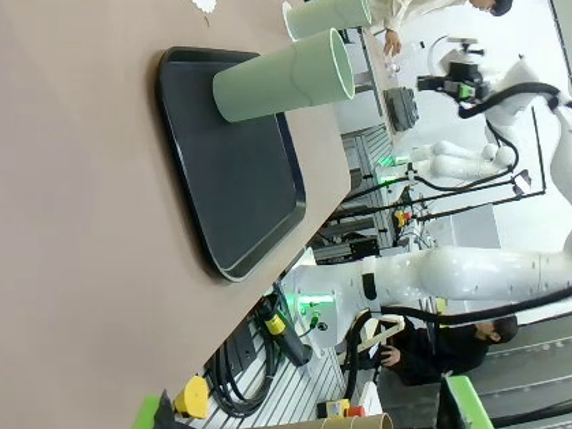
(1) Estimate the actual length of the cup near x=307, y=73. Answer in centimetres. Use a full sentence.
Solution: Along its longest axis, the cup near x=307, y=73 measures 16.2 cm.
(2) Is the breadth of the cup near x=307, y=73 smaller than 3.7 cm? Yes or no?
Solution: no
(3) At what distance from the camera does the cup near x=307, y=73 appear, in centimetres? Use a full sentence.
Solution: The camera depth at the cup near x=307, y=73 is 51.9 cm.
